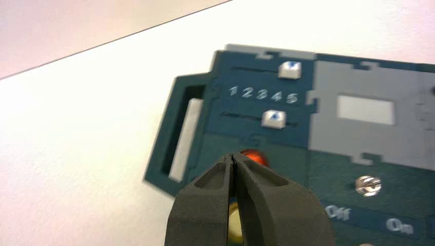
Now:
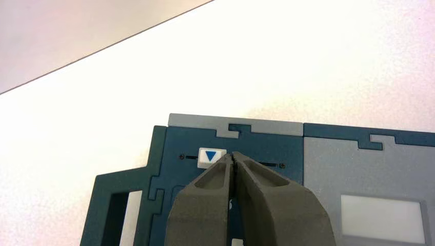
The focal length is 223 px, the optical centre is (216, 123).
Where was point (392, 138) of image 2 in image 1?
[377, 63]
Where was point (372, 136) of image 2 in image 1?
[363, 62]
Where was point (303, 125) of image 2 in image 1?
[317, 54]
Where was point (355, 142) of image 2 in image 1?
[351, 65]
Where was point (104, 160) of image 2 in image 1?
[163, 96]
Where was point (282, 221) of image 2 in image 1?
on the gripper
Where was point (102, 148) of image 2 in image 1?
[162, 88]
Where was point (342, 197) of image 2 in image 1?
[341, 96]
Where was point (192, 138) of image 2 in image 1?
[239, 57]
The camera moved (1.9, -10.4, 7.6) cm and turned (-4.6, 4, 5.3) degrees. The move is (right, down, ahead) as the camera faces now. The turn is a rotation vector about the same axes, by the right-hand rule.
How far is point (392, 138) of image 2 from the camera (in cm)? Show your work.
In image 1: (377, 63)
Lens distortion: small
Without the rotation = (377, 63) rotated by (4.6, -4, -5.3) degrees = (352, 33)
Shift in y = 33 - 138 = -105 px
Pixels from centre = 33 - 123 = -90 px
Depth = (focal length · move down - pixels from centre · move ahead) / shift = (223 · (-10.4) - (-90) · 7.6) / (-105) = (-2319.2 - (-684)) / (-105) = -1635.2 / (-105) = 15.6 cm
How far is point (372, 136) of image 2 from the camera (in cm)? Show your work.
In image 1: (363, 62)
Lens distortion: small
Without the rotation = (363, 62) rotated by (4.6, -4, -5.3) degrees = (338, 33)
Shift in y = 33 - 136 = -103 px
Pixels from centre = 33 - 123 = -90 px
Depth = (focal length · move down - pixels from centre · move ahead) / shift = (223 · (-10.4) - (-90) · 7.6) / (-103) = (-2319.2 - (-684)) / (-103) = -1635.2 / (-103) = 15.9 cm
